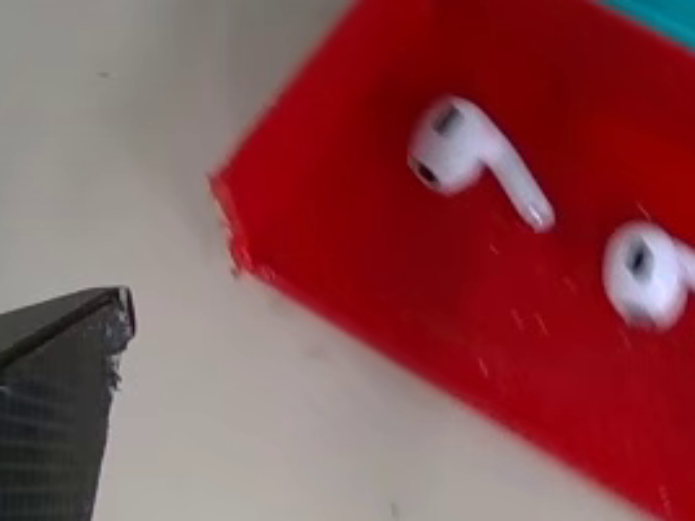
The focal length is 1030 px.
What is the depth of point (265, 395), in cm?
20.0
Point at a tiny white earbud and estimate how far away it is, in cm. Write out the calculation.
Location: (457, 143)
Opposite edges: (415, 132), (533, 176)
Apparent span = √((533 − 415)² + (176 − 132)²) = 126 px
True span ≈ 2.6 cm
Distance from the camera = focal length × true span / apparent span = 1030 × 2.6 / 126 = 21.3 cm
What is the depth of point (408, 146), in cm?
21.7
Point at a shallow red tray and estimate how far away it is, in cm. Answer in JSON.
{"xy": [631, 128], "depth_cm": 22.0}
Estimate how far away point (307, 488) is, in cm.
19.3
